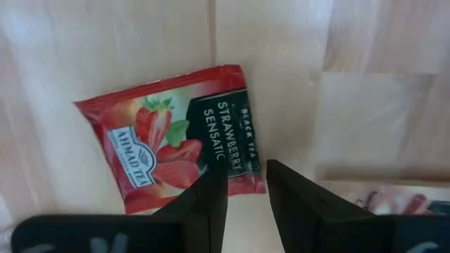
Question: By how much, and which way, is the red strawberry sachet off to the side of the gripper? Answer in a sentence.
Answer: The arm's lateral step to align the jaws with the red strawberry sachet is 33 millimeters to the left.

Question: Vertically, in the tool's frame, how far is it from the tool tip's line to the red strawberry sachet? Answer in a sentence.
Answer: In the gripper's own frame, the red strawberry sachet's up/down displacement from the approach line is 16 millimeters up.

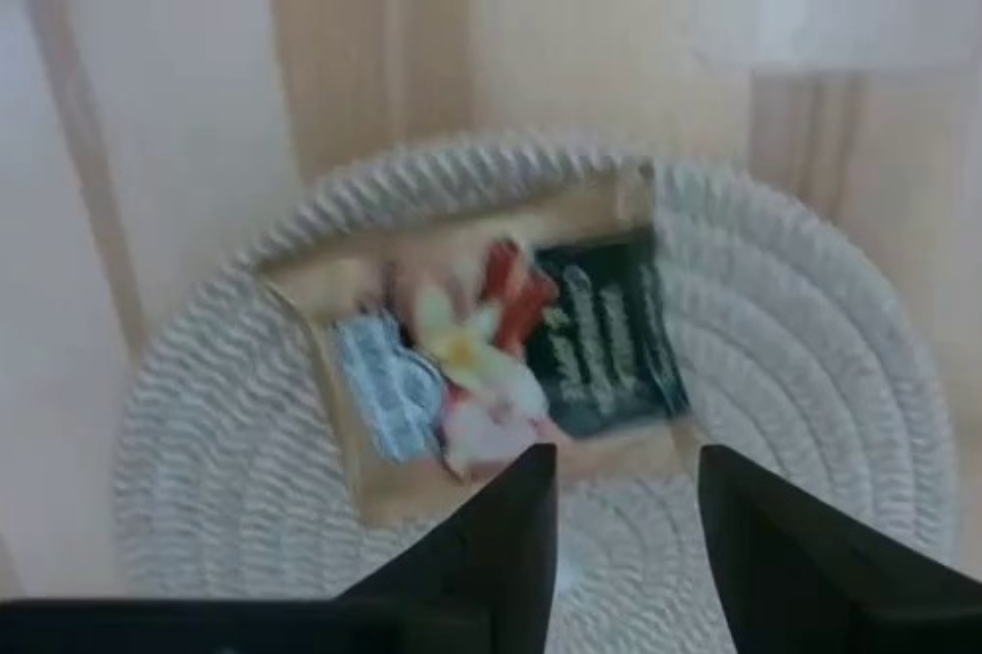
Question: By how much, and which way, is the beige tea sachet seen at (x=497, y=353) off to the side of the gripper? Answer in a sentence.
Answer: The arm's lateral step to align the jaws with the beige tea sachet seen at (x=497, y=353) is 24 millimeters to the left.

Question: Vertically, in the tool's frame, how far is it from the tool tip's line to the beige tea sachet seen at (x=497, y=353)? Answer in a sentence.
Answer: In the gripper's own frame, the beige tea sachet seen at (x=497, y=353)'s up/down displacement from the approach line is 13 millimeters up.

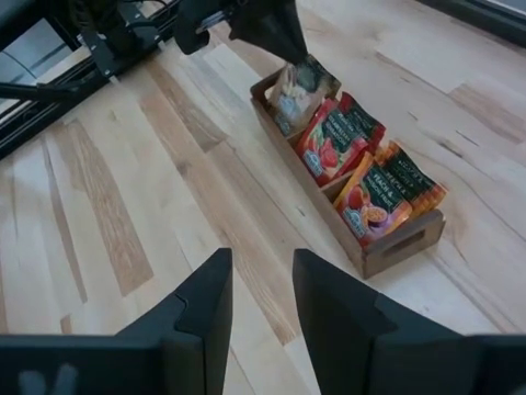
Question: By how much, and which way, is the pale sachet seen at (x=297, y=88) off to the side of the gripper? Answer in a sentence.
Answer: The arm's lateral step to align the jaws with the pale sachet seen at (x=297, y=88) is 64 millimeters to the right.

Question: Vertically, in the tool's frame, how far is it from the tool tip's line to the pale sachet seen at (x=297, y=88)? Answer in a sentence.
Answer: In the gripper's own frame, the pale sachet seen at (x=297, y=88)'s up/down displacement from the approach line is 33 millimeters up.

